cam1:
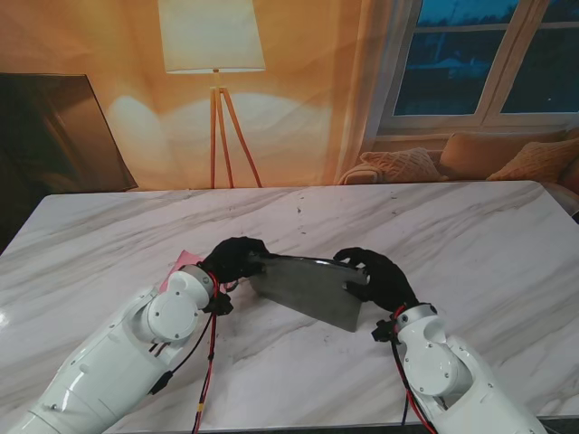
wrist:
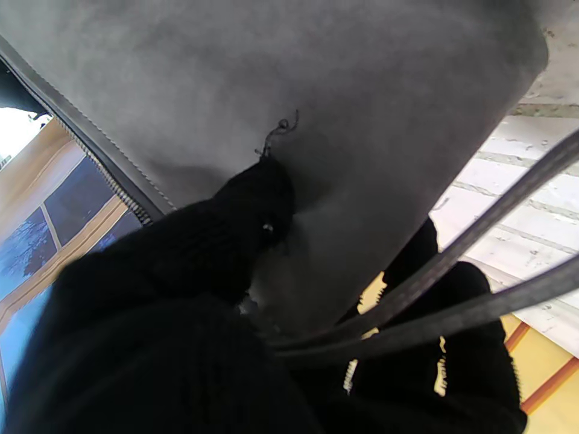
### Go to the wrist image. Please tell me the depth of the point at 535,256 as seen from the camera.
28.3 cm

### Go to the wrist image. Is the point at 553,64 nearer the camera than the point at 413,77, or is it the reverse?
the point at 413,77

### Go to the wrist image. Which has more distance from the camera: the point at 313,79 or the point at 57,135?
the point at 57,135

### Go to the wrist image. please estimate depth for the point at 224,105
12.9 cm

